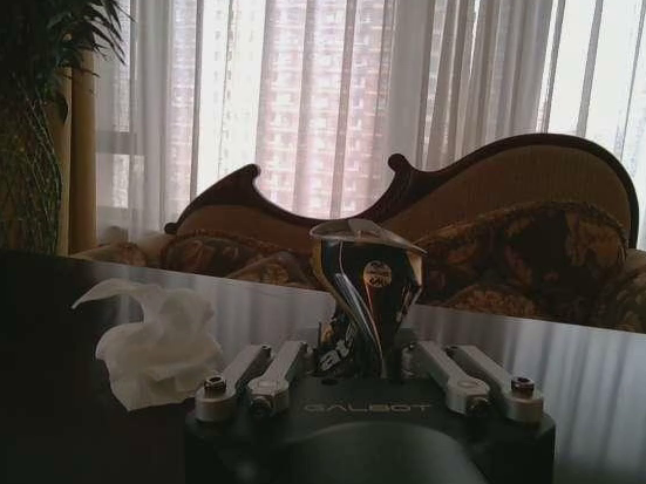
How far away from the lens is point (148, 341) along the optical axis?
0.248 metres

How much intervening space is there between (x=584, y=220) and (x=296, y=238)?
90.8 cm

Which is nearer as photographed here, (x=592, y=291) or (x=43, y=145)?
(x=592, y=291)

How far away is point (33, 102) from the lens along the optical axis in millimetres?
1770

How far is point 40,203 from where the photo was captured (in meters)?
1.847

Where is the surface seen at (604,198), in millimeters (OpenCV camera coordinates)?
(909, -140, 1448)

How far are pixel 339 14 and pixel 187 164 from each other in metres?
1.081

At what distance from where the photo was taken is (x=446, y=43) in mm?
2087

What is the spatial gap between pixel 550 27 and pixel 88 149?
7.794 ft

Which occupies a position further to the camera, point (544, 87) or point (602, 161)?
point (544, 87)

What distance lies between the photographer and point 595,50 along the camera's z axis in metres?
1.973

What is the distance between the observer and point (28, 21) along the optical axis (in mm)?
1648

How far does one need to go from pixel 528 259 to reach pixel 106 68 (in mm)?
2316

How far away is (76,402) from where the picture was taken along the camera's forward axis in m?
0.235

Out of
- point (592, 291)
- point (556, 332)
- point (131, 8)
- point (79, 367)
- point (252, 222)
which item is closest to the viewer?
point (79, 367)

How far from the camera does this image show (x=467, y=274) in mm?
1343

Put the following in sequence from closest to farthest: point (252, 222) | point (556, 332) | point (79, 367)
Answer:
point (79, 367) → point (556, 332) → point (252, 222)

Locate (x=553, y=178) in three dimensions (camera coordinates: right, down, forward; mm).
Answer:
(758, -208, 1477)

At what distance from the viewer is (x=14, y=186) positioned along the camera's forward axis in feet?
5.842

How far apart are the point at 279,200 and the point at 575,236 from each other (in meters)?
1.434

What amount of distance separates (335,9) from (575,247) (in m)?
1.575

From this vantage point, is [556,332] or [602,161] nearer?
[556,332]

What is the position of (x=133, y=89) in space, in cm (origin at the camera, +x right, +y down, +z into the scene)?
(-101.7, -81.8, 244.1)
